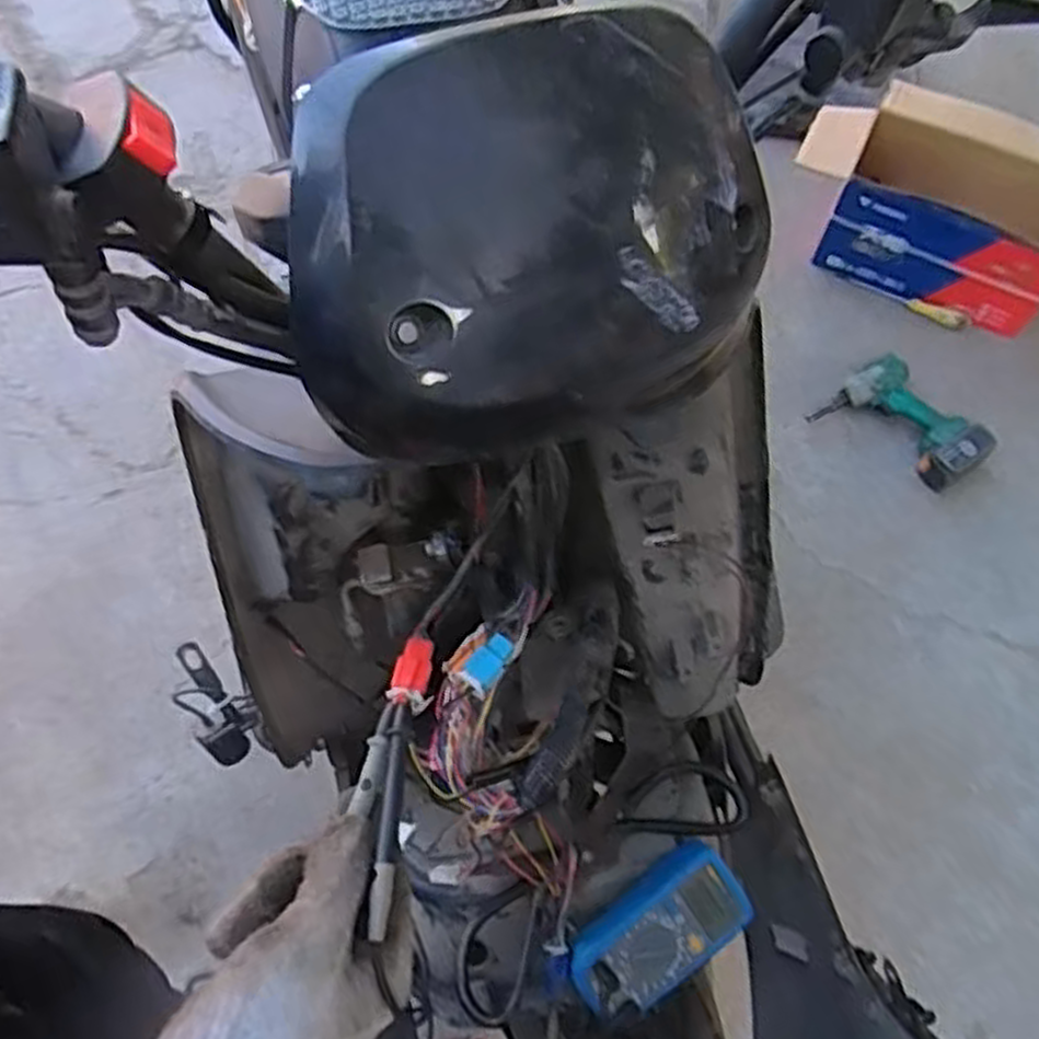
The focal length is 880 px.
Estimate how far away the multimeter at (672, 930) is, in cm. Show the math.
Endpoints: (582, 1001), (730, 869)
Real span ≈ 14.5 cm
Span in the image = √((730 − 582)² + (1001 − 869)²) = 198 px
Depth = focal length × real span / span in the image = 880 × 14.5 / 198 = 64.4 cm
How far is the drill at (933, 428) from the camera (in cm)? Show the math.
Endpoints: (847, 377), (967, 475)
Real span ≈ 25.4 cm
Span in the image = √((967 − 847)² + (475 − 377)²) = 155 px
Depth = focal length × real span / span in the image = 880 × 25.4 / 155 = 144.2 cm
